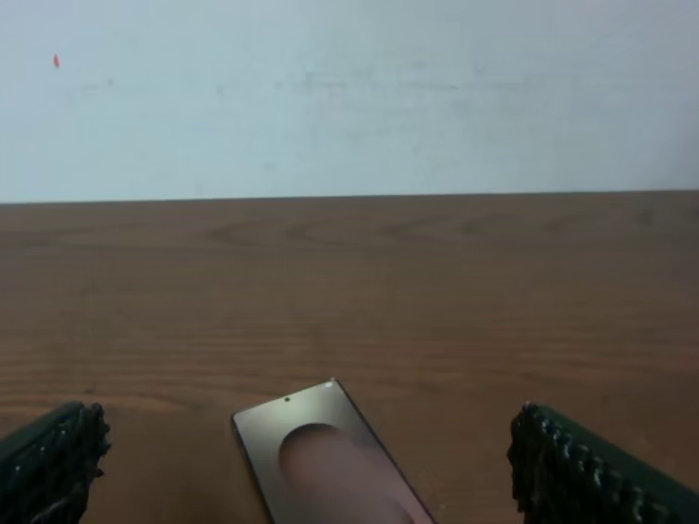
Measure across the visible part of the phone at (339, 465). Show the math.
Actual span: about 7.4 cm
Opposite edges: (262, 496), (383, 448)
Span in the image = sqrt((383 - 262)^2 + (496 - 448)^2) = 130 px
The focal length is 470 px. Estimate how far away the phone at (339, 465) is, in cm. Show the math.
Distance from the camera = focal length * actual span / span in the image = 470 * 7.4 / 130 = 26.8 cm
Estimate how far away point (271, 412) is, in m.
0.298
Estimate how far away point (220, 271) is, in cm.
45.7
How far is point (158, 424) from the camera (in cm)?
29.9
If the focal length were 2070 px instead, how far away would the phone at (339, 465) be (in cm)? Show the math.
Distance from the camera = focal length * actual span / span in the image = 2070 * 7.4 / 130 = 117.8 cm
